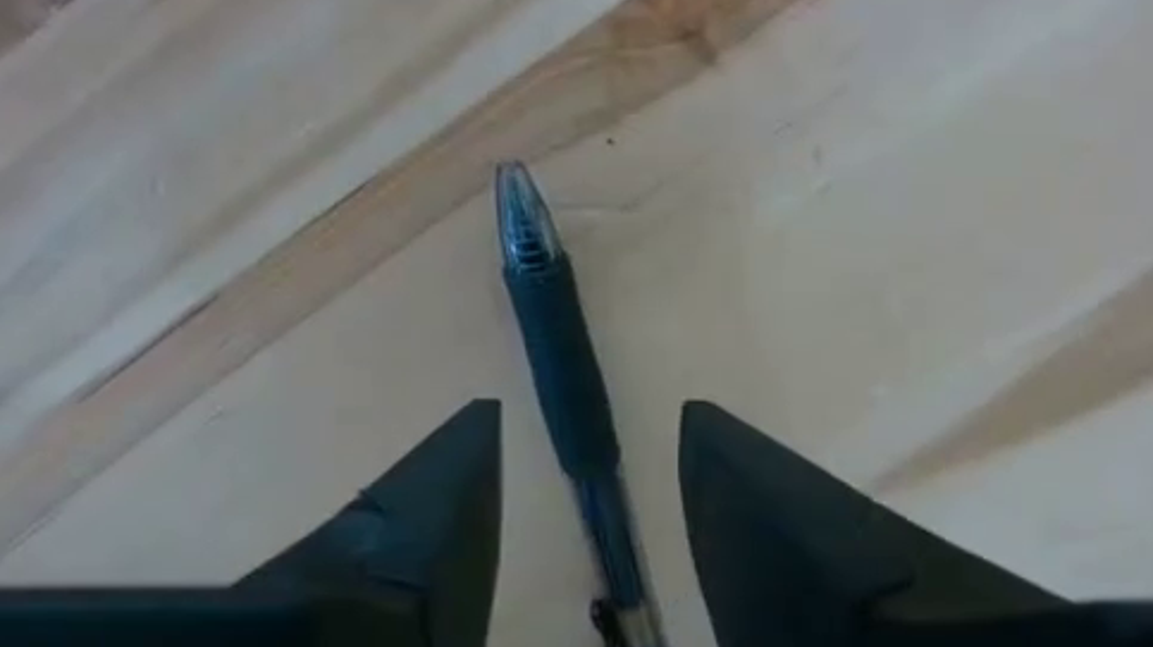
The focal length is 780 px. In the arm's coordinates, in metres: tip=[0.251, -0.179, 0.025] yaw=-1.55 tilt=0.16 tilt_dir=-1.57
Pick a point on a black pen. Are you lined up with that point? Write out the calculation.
Black pen: pixel (562, 349)
Where the gripper would land: (576, 390)
Error right in the image: about -0.002 m
Error up in the image: about 0.007 m
Image right, in the arm's axes = (cos(yaw), sin(yaw)) = (cos(-1.55), sin(-1.55)) = (0.021, -1.000)
Image up, in the arm's axes = (-sin(yaw), cos(yaw)) = (1.000, 0.021)
Move = error right * image right + error up * image up = -0.002 * (0.021, -1.000) + 0.007 * (1.000, 0.021) = (0.007, 0.002) m
New position = tip + move = (0.251, -0.179) + (0.007, 0.002) = (0.258, -0.177) m
Distance to move = sqrt(0.007^2 + 0.002^2) = 0.007 m
Lined up (within 0.02 m)? 0.007 < 0.02, so yes
